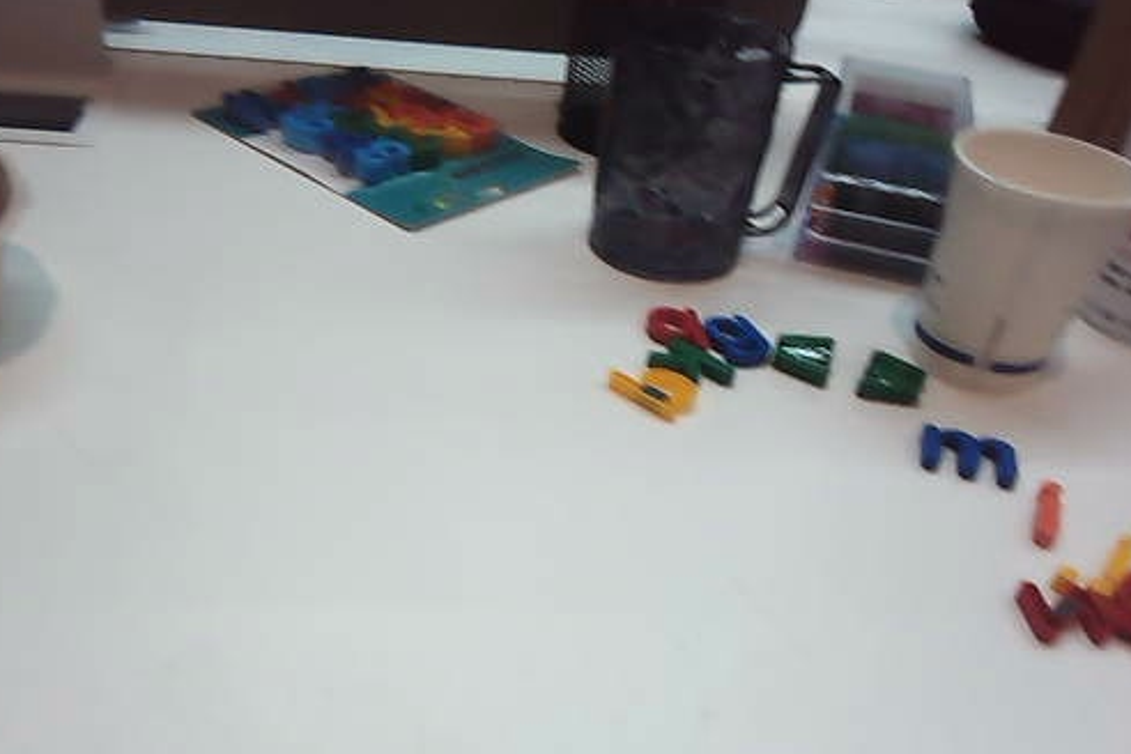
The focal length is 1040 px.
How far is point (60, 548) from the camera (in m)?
0.304
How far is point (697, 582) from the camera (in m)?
0.319
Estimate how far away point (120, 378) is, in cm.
37.4
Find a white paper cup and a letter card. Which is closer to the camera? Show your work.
White paper cup: at (1021, 247), depth ≈ 38.1 cm
Letter card: at (378, 136), depth ≈ 54.4 cm
Compare the depths: 38.1 < 54.4
Answer: white paper cup
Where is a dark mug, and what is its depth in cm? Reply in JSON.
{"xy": [690, 157], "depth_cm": 43.9}
